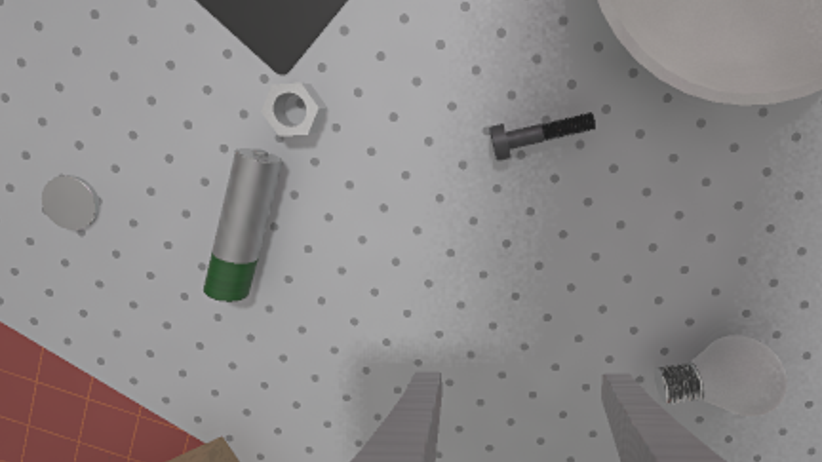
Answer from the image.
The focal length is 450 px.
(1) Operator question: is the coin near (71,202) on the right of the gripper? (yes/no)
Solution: no
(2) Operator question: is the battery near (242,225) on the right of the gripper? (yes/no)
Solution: no
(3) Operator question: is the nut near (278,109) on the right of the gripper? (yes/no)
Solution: no
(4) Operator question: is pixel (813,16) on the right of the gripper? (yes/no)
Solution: yes
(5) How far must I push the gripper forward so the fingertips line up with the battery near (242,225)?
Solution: 3.9 cm
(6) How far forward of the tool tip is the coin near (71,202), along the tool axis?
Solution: 5.1 cm
